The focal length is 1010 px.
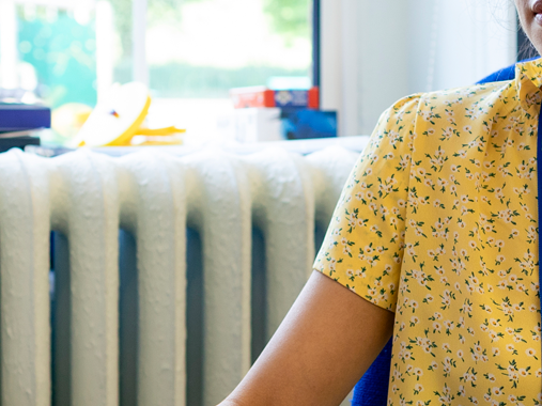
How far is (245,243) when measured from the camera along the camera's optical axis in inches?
50.4

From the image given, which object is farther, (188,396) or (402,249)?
(188,396)

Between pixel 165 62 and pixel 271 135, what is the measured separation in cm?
21

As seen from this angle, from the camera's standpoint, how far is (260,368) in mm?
828

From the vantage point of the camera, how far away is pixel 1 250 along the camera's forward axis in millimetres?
1196

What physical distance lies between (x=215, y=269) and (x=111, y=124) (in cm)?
29

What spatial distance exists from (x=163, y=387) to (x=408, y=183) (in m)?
0.54

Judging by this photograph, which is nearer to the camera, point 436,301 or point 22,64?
point 436,301

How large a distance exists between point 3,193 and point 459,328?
1.95ft

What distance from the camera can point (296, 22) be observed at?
1.64 metres

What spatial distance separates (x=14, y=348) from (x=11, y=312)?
4cm

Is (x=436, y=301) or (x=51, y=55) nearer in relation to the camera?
(x=436, y=301)

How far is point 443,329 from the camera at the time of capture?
82 centimetres

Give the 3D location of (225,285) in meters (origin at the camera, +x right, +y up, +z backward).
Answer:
(-0.06, -0.11, -1.30)

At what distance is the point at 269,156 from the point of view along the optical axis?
132 centimetres

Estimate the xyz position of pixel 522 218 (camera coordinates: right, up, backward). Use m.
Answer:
(0.20, -0.01, -0.82)

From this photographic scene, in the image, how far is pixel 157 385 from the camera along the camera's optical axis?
1.28 meters

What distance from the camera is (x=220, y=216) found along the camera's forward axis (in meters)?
1.27

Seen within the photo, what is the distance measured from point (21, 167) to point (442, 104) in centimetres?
52

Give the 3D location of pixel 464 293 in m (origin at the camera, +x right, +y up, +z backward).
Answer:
(0.15, -0.07, -0.81)

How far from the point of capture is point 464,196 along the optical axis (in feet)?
2.77
